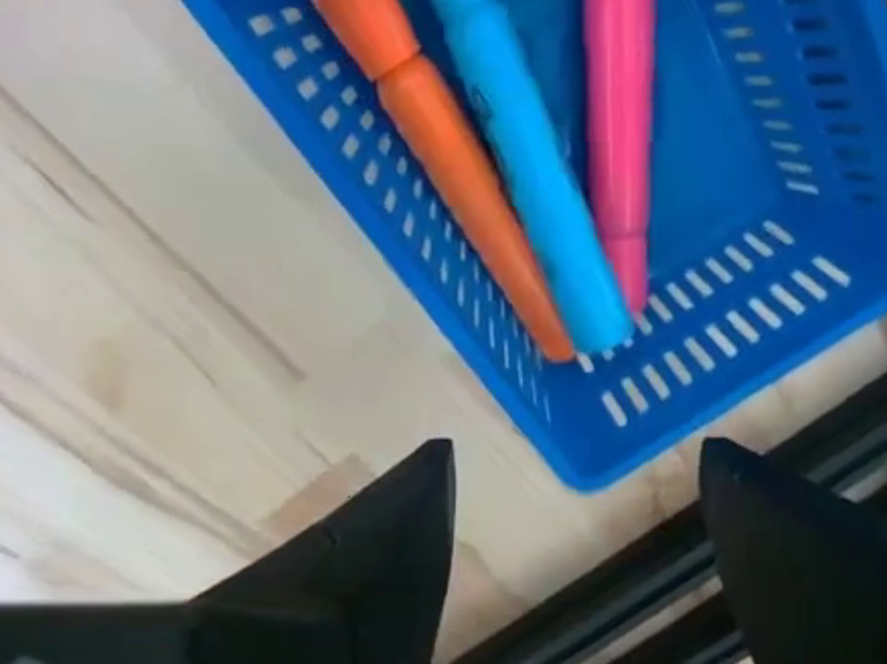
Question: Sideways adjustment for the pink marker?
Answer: 0.7 in to the right

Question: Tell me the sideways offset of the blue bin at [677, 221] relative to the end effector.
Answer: 1.6 in to the right

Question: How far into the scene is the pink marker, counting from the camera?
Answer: 6.8 in

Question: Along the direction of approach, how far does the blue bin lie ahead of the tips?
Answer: 4.3 in

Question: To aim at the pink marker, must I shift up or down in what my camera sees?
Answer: up

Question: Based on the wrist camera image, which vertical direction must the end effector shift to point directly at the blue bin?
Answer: up

